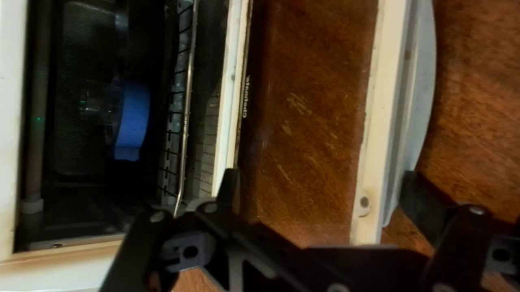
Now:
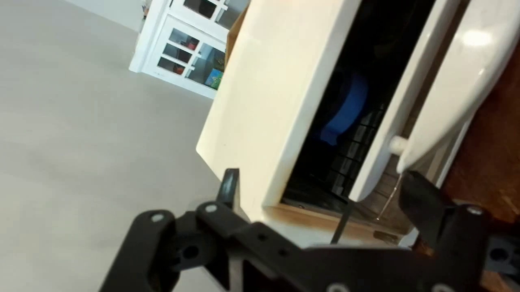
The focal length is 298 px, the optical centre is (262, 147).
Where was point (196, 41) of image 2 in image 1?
hidden
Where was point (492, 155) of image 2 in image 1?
[267, 129]
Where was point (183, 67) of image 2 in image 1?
hidden
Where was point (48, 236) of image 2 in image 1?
out of view
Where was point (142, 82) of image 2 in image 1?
hidden
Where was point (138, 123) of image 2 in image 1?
hidden
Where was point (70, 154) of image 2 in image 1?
out of view
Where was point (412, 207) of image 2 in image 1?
on the gripper
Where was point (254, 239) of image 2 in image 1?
on the gripper
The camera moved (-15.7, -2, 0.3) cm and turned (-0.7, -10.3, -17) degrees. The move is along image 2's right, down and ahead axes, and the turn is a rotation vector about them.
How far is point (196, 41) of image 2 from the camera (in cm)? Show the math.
Same point in image 1: hidden, so can't triangulate
Depth ≈ 211.8 cm
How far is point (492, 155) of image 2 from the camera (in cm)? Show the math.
Same point in image 1: (267, 129)
Lens distortion: small
Corrected for the turn = (267, 129) rotated by (0.7, 10.3, 17) degrees = (326, 135)
Parallax in x = 326 - 492 = -166 px
Pixels from centre = 326 - 262 = 64 px
Depth = (focal length × move right - pixels from centre × move ahead) / parallax = (298 × (-15.7) - 64 × 0.3) / (-166) = (-4678.6 - 19.2) / (-166) = -4697.8 / (-166) = 28.3 cm
